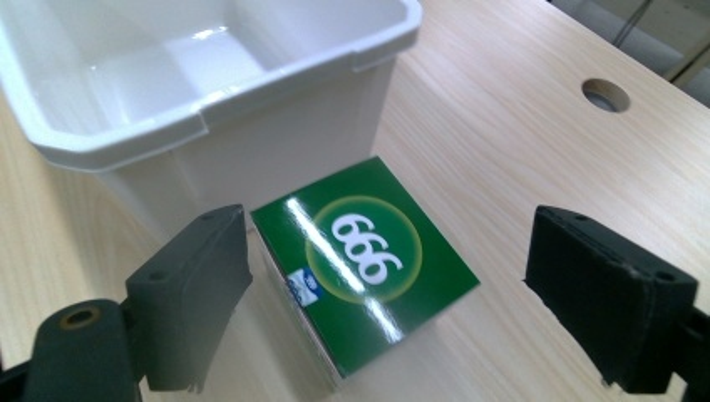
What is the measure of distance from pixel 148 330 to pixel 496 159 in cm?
27.8

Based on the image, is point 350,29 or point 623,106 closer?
point 350,29

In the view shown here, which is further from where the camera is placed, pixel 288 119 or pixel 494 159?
pixel 494 159

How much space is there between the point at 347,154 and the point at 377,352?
0.130 metres

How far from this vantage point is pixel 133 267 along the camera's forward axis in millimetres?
225

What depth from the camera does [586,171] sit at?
0.960 ft

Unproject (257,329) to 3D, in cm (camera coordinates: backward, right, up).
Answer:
(-21.3, -5.7, -7.5)

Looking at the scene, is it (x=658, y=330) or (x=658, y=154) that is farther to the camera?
(x=658, y=154)

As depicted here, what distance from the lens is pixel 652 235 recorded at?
0.266 meters

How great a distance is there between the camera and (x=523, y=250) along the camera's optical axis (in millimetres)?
252

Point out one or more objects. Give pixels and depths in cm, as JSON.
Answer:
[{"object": "white tub", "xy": [208, 76], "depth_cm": 31.3}, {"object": "green box", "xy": [364, 258], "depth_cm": 16.3}]

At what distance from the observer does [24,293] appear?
0.699ft

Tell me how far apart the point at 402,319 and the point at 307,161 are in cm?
10.7

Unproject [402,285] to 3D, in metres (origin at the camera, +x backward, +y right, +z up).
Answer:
(-0.159, 0.021, -0.037)

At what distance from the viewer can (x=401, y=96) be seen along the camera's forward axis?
1.050 feet

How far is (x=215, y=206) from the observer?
0.191 meters

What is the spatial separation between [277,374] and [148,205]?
113 millimetres

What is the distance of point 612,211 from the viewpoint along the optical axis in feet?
0.901
